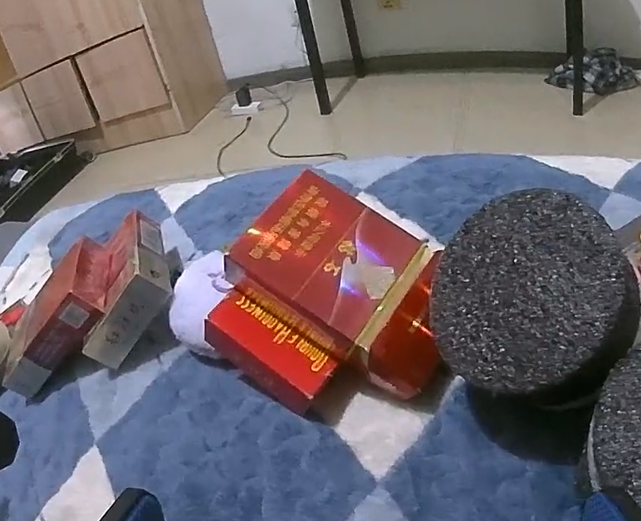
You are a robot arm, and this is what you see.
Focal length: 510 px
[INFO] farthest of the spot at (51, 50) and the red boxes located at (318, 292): The spot at (51, 50)
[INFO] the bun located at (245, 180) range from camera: Not found
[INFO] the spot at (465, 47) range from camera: 183 cm
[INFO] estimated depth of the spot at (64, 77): 187 cm
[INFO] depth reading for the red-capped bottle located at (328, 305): No red-capped bottle in this image
